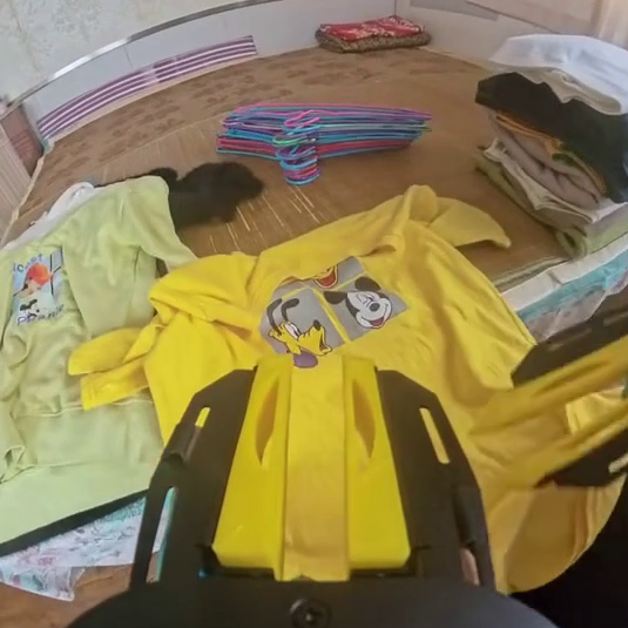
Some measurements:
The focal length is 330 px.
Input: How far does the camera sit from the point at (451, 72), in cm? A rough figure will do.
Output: 126 centimetres
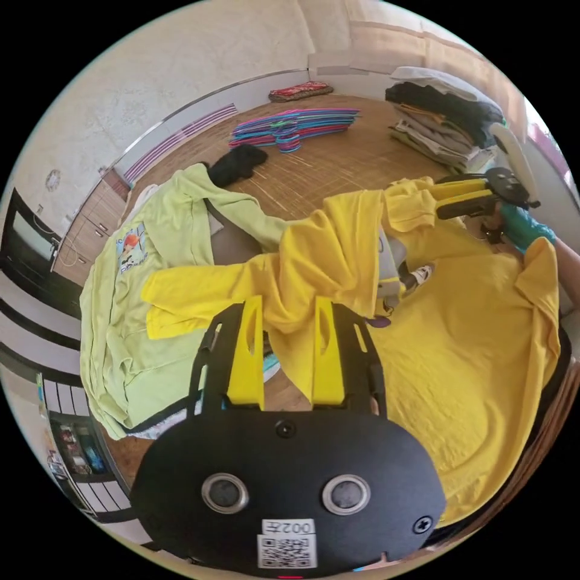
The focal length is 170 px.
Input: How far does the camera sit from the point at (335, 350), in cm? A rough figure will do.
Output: 8 centimetres
